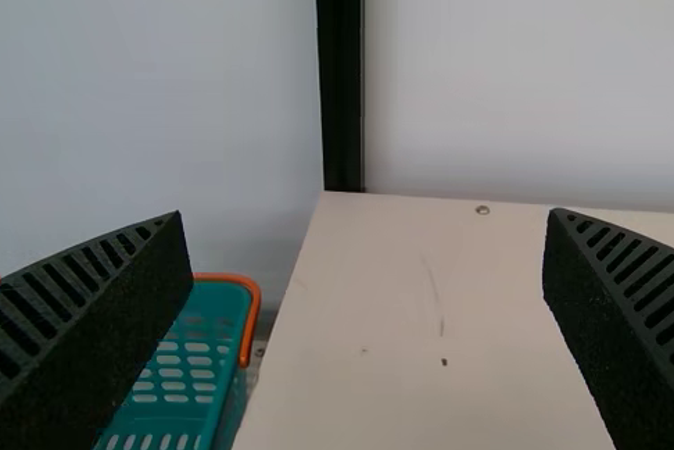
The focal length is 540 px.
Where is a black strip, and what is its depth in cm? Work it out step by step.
Pixel: (350, 25)
Opposite edges: (318, 43), (361, 42)
Size in pixels = √((361 - 318)² + (43 - 42)²) = 43 px
Actual size ≈ 3.9 cm
Depth = focal length · actual size / size in pixels = 540 · 3.9 / 43 = 49.0 cm
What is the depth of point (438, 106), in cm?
56.3
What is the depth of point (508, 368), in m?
0.387
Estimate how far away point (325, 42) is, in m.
0.496
